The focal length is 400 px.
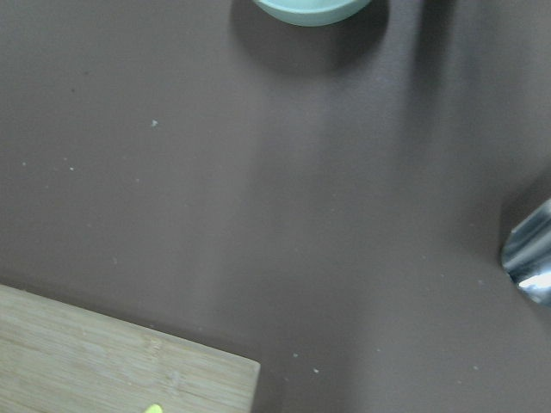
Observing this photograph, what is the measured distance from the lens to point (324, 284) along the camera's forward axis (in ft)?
1.044

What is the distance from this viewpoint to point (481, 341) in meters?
0.295

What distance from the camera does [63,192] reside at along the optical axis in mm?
365

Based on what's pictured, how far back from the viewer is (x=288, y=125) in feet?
1.095

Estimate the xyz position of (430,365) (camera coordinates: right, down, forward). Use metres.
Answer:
(0.116, 0.121, 0.300)

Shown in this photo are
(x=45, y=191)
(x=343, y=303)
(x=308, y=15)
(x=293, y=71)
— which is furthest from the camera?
(x=45, y=191)

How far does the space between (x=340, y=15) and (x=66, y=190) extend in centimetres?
28.1

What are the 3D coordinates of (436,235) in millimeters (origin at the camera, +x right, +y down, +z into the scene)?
(123, 23, 307)

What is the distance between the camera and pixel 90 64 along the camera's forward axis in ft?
1.217

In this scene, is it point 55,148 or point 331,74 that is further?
point 55,148

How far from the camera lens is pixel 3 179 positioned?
0.377m

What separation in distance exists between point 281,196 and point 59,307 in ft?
0.692

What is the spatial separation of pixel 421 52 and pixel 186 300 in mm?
281

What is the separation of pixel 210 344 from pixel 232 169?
148 mm

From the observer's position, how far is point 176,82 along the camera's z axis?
1.164ft

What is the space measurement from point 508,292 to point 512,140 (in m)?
0.114

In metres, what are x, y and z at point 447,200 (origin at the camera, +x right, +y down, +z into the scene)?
(0.132, -0.004, 0.307)

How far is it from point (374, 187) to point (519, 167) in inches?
4.24

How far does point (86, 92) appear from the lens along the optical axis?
369 millimetres

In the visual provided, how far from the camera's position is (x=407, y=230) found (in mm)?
311

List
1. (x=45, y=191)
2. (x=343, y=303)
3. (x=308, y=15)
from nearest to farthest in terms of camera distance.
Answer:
(x=308, y=15)
(x=343, y=303)
(x=45, y=191)

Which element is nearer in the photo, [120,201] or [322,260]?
[322,260]

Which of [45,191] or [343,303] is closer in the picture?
[343,303]
